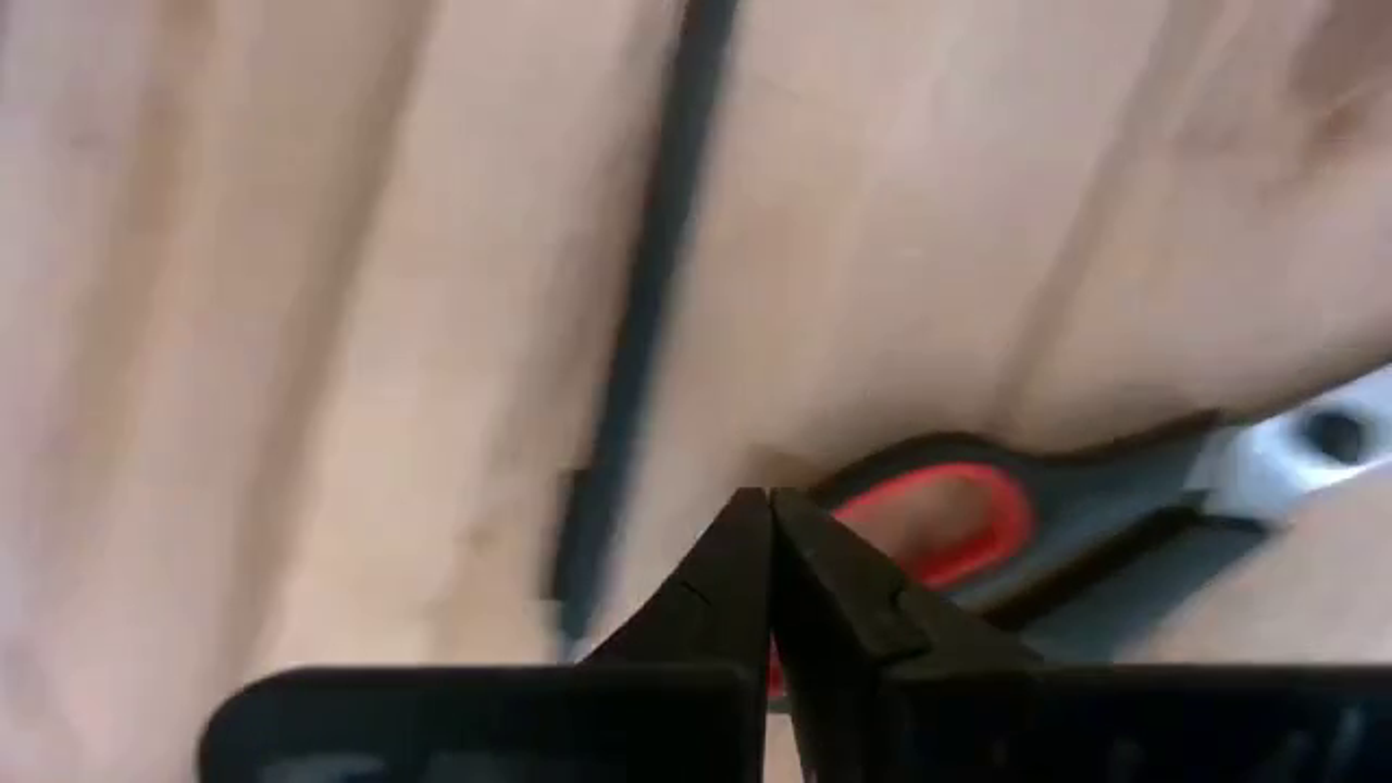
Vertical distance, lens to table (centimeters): 13.4
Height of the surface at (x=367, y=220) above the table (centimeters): 0.0
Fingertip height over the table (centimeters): 3.0
